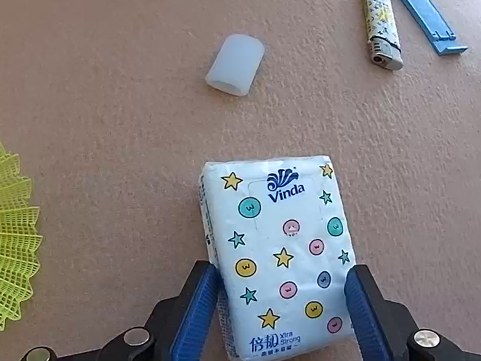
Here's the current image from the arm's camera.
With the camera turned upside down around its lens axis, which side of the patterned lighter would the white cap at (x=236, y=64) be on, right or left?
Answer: Right.
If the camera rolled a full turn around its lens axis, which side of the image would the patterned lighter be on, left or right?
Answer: Right.
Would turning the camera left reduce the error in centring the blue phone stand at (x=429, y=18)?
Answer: No.
